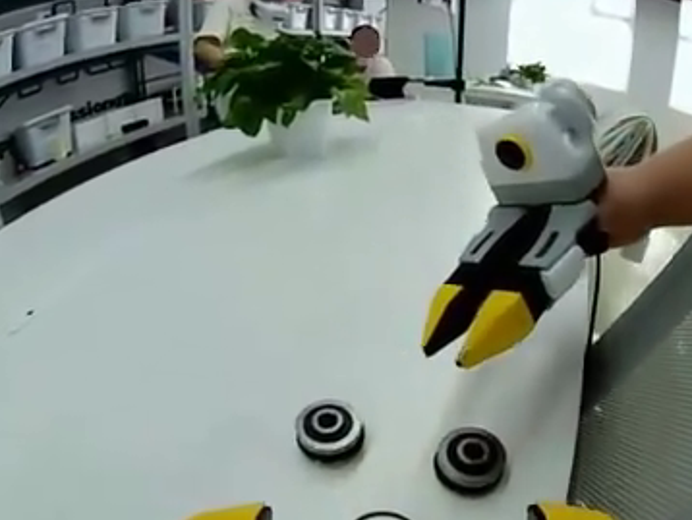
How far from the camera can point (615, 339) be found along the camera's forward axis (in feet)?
0.941

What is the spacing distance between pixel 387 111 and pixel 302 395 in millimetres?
1376

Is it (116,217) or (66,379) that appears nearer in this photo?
(66,379)

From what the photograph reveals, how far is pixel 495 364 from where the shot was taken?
29.6cm

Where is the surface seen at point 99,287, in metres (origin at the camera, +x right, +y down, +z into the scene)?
(-0.313, 0.021, 0.450)

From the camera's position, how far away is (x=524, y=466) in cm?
21.2

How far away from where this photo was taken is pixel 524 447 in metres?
0.225

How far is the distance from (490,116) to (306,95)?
37.37 inches

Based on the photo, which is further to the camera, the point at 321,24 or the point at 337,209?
the point at 321,24

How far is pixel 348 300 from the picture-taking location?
0.387 metres

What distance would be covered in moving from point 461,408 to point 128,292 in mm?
380

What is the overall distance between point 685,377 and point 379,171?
63.8cm

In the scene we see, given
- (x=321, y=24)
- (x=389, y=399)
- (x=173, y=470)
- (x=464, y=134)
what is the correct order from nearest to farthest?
(x=173, y=470), (x=389, y=399), (x=464, y=134), (x=321, y=24)

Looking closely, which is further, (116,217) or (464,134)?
(464,134)

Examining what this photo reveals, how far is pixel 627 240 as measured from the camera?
263mm

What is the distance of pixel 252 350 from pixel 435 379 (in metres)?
0.152

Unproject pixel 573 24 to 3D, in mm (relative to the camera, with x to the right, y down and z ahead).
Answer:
(2665, -3167, 4019)

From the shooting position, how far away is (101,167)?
240.1 cm

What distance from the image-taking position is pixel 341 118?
1345 mm

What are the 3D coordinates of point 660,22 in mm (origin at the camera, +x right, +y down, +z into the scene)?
(3642, -3247, 3361)

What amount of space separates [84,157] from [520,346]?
2.369 m

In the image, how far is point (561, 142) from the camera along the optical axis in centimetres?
21.9

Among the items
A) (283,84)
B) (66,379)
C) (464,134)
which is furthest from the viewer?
(464,134)
